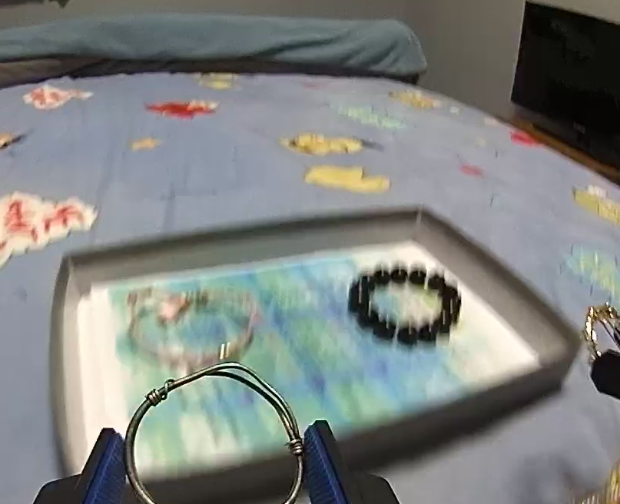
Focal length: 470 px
Query: Kindly provide the distance between the spot at [389, 319] and the folded blanket at [140, 45].
Result: 105.3 cm
Query: Find out if the spot at [119, 72] is farther than 40 cm from the camera
True or false?
Result: true
Query: Looking at this photo, what's the depth of the folded blanket at [140, 45]?
Result: 106.1 cm
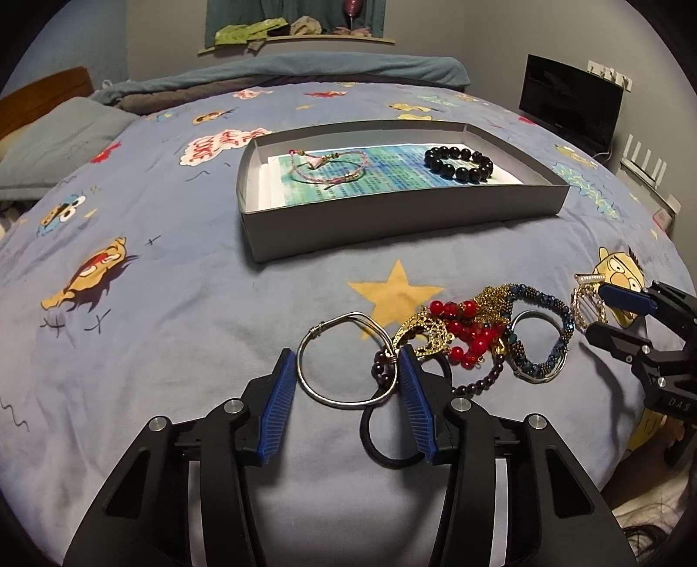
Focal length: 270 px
Query: Kindly provide the distance between the blue cartoon-print bed cover at [183, 349] and the grey tray at [392, 227].
Result: 14.2 cm
Query: Find out if the grey tray at [392, 227] is farther than 23 cm from the camera
True or false?
Result: false
Query: Looking at this photo, what's the depth of the blue cartoon-print bed cover at [183, 349]?
Result: 11.5 cm
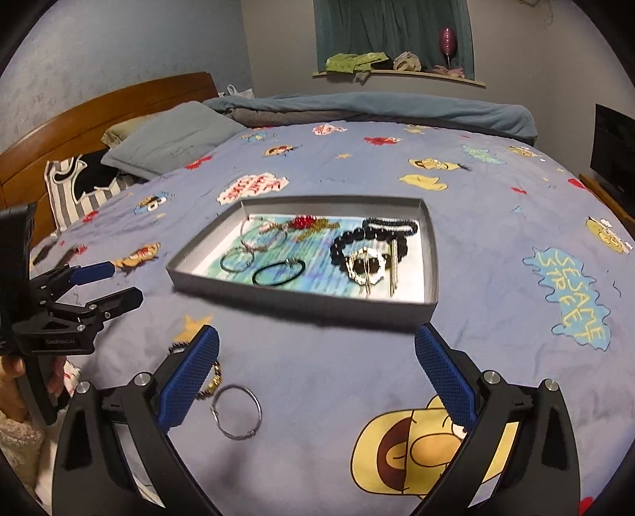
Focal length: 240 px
Query: Kindly provide the distance between the grey tray at [302, 296] and the spot at [148, 277].
Result: 25.8 cm
Query: Find out if the grey tray at [302, 296] is farther than 10 cm from the camera
True or false?
Result: true
Query: Looking at this photo, what's the depth of the spot at [162, 121]?
Result: 85.8 cm
